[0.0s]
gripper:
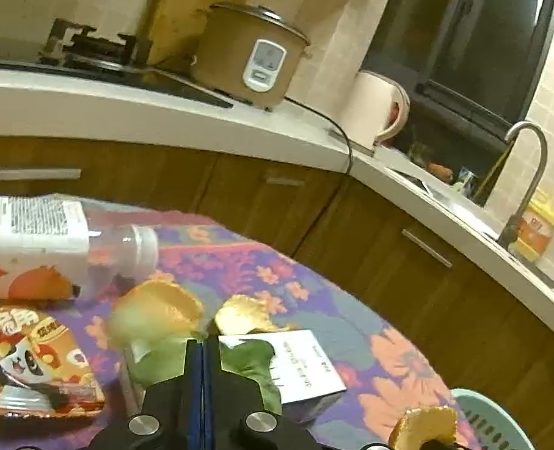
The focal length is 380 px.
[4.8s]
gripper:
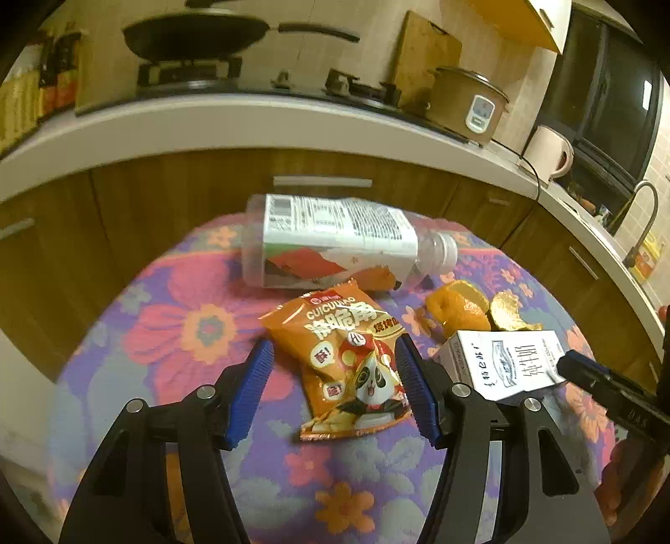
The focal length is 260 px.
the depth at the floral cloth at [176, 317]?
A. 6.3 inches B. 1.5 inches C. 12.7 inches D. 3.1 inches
A
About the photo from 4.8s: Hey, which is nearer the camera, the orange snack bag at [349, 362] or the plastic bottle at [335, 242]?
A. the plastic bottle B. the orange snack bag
B
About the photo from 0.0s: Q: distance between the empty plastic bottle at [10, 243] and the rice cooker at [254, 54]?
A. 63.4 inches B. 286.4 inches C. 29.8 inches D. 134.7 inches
C
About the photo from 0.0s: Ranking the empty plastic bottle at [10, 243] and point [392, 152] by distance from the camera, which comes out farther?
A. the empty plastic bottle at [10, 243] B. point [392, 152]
B
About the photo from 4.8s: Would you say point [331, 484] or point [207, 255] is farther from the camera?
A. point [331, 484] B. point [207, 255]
B
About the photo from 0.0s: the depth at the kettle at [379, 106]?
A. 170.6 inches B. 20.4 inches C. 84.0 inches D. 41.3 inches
D
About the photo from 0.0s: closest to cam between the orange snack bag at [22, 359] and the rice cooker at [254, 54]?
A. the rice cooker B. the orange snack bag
B
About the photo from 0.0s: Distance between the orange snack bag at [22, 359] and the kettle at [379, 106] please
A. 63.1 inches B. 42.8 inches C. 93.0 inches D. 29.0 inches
B
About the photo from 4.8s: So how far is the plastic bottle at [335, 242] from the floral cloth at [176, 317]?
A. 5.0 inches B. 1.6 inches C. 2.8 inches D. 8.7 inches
A
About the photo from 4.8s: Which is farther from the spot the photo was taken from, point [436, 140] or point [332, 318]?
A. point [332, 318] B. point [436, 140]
B
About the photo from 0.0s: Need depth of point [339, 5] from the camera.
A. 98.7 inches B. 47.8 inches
B
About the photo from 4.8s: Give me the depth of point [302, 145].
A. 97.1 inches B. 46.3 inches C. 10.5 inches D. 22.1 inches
C
